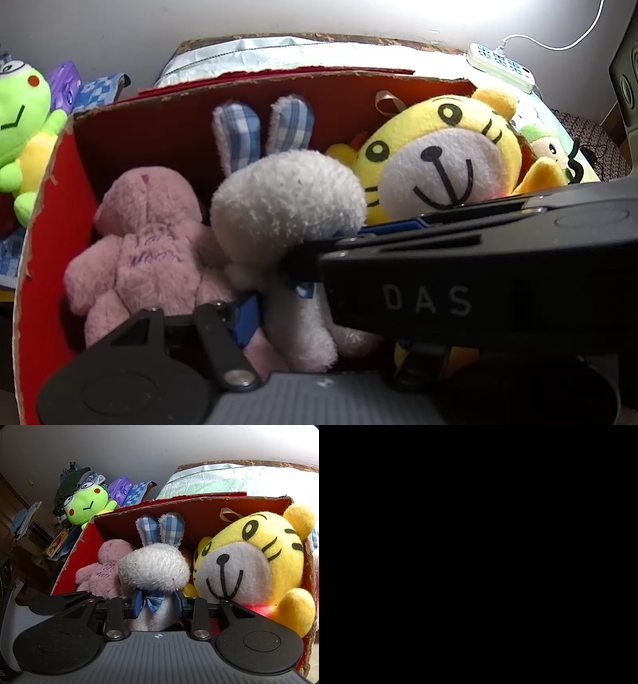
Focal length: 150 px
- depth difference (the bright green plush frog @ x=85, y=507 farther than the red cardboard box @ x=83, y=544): 146 mm.
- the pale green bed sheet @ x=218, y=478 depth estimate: 364 mm.
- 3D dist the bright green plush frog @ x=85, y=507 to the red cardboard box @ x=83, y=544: 206 mm.
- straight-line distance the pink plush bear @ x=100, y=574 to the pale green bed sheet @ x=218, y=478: 393 mm.
